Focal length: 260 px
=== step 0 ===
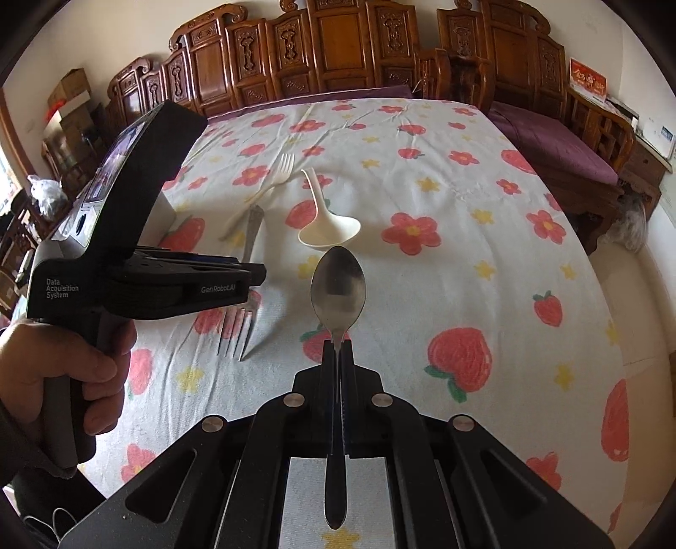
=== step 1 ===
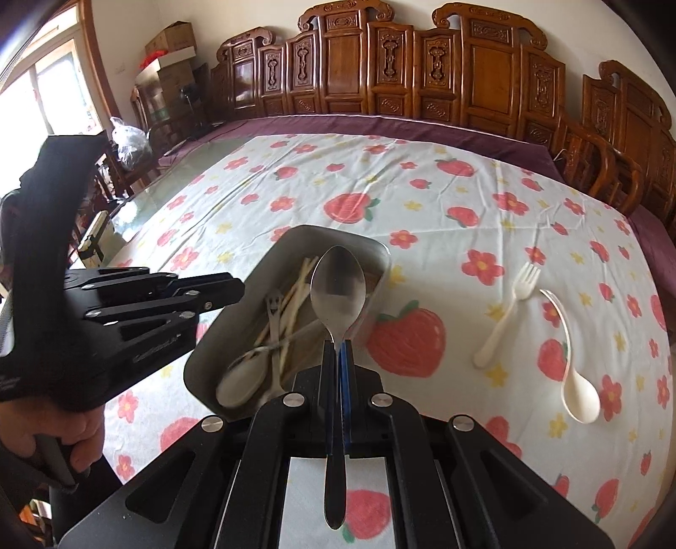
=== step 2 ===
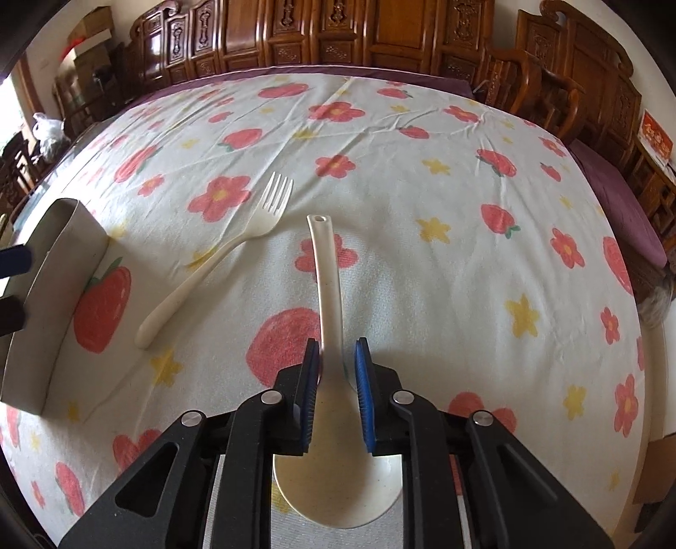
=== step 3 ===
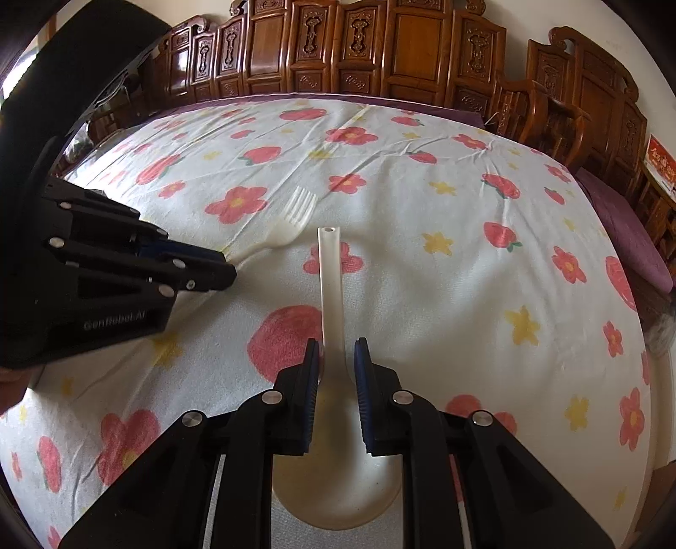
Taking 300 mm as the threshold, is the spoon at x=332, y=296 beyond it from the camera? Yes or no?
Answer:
No.
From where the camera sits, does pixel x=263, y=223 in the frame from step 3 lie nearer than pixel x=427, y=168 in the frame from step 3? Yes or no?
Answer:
Yes.
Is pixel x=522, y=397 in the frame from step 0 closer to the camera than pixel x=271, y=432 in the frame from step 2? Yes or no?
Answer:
No.
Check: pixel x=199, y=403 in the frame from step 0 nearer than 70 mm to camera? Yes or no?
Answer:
No.
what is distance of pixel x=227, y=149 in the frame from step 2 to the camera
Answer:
228 mm.
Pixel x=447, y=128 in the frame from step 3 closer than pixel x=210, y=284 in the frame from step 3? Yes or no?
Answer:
No.
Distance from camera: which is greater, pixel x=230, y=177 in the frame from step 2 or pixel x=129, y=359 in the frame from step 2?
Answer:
Pixel x=230, y=177 in the frame from step 2.
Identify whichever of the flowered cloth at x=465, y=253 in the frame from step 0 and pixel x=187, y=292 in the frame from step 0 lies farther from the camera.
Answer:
The flowered cloth at x=465, y=253 in the frame from step 0.
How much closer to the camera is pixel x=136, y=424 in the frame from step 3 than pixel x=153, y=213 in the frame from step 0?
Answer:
166 mm.
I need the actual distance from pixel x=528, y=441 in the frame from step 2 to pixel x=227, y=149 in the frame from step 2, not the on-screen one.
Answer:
346 mm.
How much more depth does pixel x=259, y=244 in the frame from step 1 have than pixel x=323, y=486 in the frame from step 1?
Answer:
190 mm.
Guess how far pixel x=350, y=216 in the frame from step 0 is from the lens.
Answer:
255 mm.
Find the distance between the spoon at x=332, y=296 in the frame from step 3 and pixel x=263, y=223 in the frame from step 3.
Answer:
92 mm.
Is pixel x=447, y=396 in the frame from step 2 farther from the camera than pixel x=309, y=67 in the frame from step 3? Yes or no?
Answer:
No.
